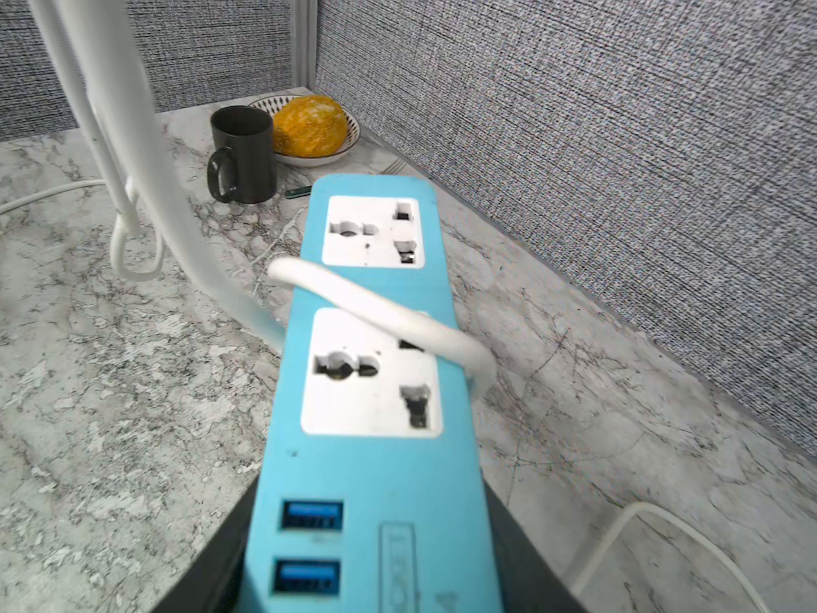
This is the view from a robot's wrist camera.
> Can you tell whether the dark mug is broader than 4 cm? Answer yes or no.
yes
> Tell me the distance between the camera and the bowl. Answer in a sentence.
The z-distance from the camera to the bowl is 60.6 cm.
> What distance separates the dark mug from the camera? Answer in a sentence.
The dark mug appears at a camera distance of 46.7 cm.
